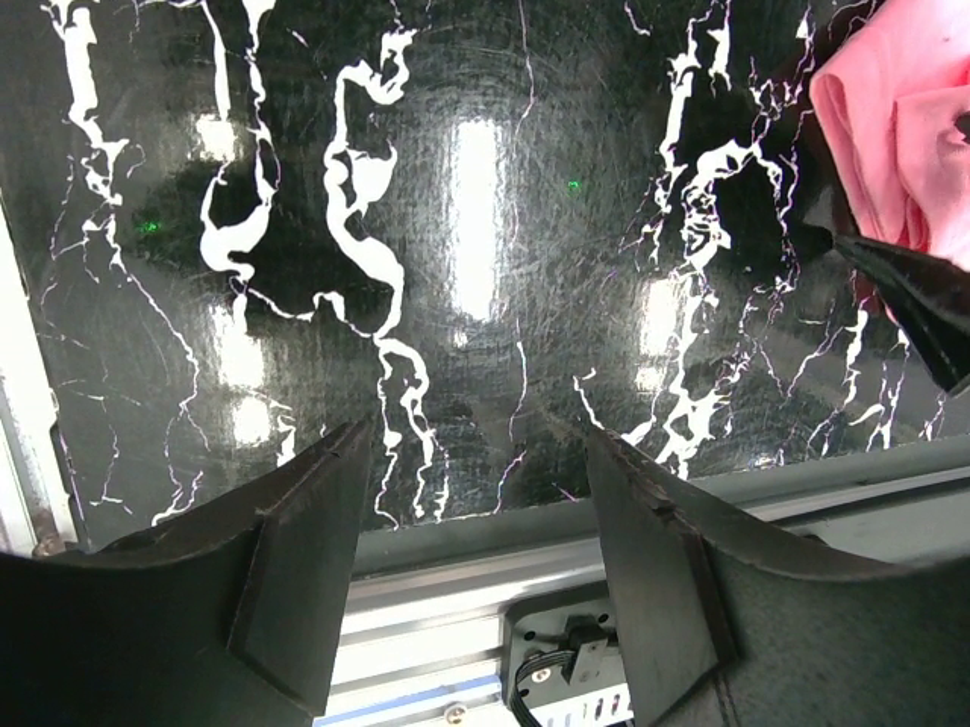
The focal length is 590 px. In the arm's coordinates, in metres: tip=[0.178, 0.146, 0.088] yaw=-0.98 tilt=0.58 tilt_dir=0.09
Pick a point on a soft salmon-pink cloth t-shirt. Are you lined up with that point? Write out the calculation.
Soft salmon-pink cloth t-shirt: at (890, 97)
Going straight down, the gripper lands at: (416, 347)
Offset right in the picture ≈ 0.189 m
Offset up in the picture ≈ 0.092 m
Picture right, in the arm's axes = (cos(yaw), sin(yaw)) = (cos(-0.98), sin(-0.98)) = (0.557, -0.830)
Picture up, in the arm's axes = (-sin(yaw), cos(yaw)) = (0.830, 0.557)
Move = offset right × picture right + offset up × picture up = 0.189 × (0.557, -0.830) + 0.092 × (0.830, 0.557) = (0.182, -0.106) m
Goal = tip + move = (0.178, 0.146) + (0.182, -0.106) = (0.360, 0.040) m
Distance to move = √(0.182² + (-0.106)²) = 0.211 m
Lined up (within 0.02 m)? 0.211 ≥ 0.02, so no
